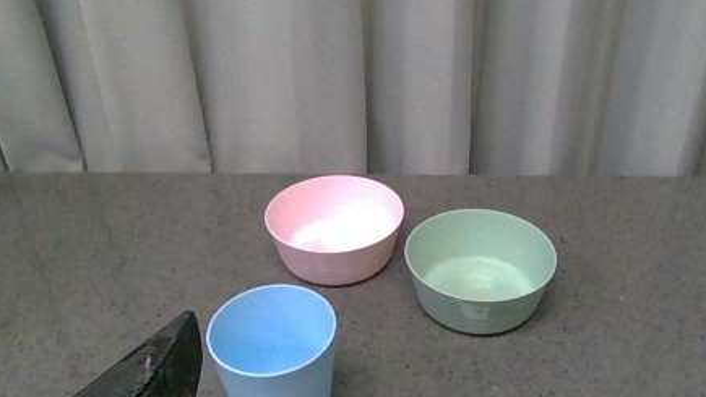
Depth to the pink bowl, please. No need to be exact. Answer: Around 62 centimeters.
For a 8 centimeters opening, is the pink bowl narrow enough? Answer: No.
